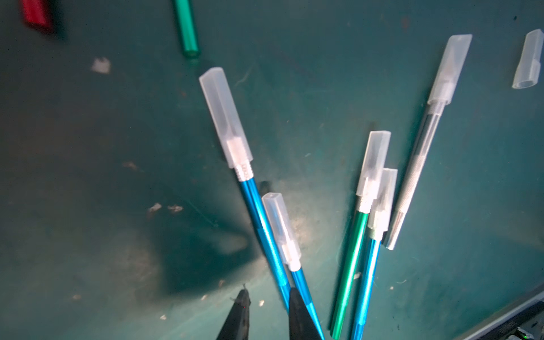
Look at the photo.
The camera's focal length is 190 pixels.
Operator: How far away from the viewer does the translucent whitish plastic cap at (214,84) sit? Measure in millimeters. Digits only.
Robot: 87
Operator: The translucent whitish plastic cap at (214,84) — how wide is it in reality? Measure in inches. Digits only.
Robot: 0.5
